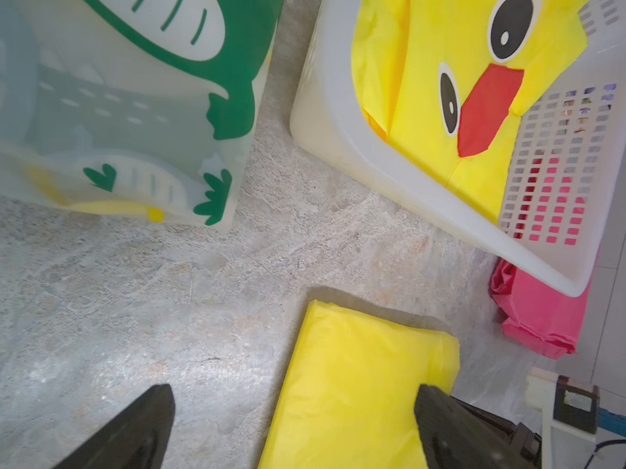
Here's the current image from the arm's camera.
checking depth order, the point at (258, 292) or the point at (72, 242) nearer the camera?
point at (72, 242)
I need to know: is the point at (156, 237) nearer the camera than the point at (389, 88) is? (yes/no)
Yes
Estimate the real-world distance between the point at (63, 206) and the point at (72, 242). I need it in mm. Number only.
22
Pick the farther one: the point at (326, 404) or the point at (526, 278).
point at (526, 278)
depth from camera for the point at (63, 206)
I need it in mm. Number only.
121
